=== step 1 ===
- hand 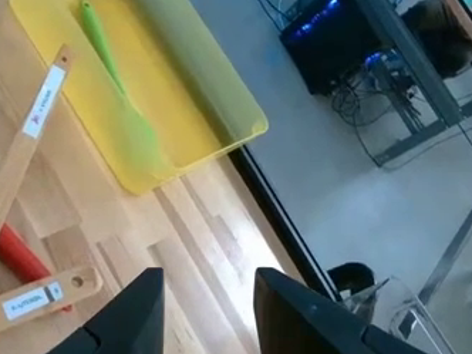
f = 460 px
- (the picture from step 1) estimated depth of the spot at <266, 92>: 8.6 feet
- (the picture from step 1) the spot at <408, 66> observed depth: 9.5 feet
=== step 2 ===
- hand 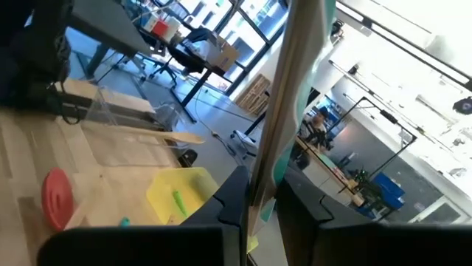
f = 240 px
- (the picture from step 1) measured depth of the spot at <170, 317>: 1.3 feet
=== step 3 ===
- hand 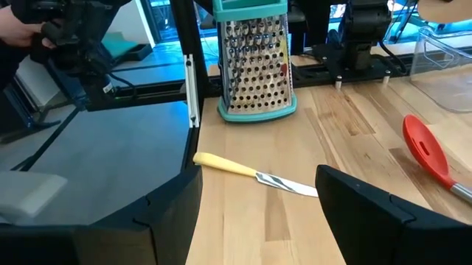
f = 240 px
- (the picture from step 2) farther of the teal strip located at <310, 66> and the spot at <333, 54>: the spot at <333, 54>
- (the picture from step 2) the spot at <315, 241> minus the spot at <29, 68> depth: -1.3 feet
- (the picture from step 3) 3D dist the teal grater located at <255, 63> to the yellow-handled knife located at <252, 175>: 0.6 feet
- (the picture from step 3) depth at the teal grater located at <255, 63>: 1.3 feet
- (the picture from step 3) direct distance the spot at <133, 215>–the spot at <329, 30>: 2.6 feet
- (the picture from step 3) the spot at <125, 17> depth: 10.3 feet
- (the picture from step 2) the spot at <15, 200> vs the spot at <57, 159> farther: the spot at <57, 159>
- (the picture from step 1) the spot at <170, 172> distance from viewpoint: 1.3 feet
